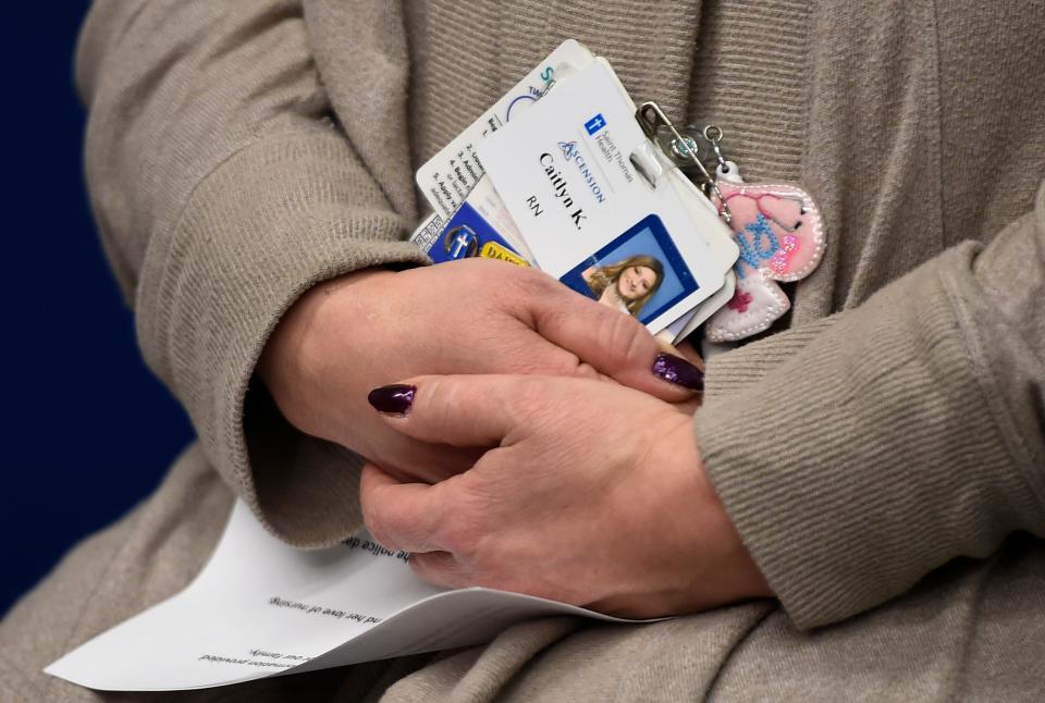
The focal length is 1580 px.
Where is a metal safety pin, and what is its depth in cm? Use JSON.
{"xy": [679, 148], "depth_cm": 54.8}
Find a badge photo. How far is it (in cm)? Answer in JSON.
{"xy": [636, 272], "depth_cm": 55.4}
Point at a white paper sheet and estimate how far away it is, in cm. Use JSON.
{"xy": [293, 616], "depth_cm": 58.4}
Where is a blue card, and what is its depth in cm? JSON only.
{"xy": [471, 239], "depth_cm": 58.0}
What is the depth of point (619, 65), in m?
0.557
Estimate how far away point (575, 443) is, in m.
0.501
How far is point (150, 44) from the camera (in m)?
0.643
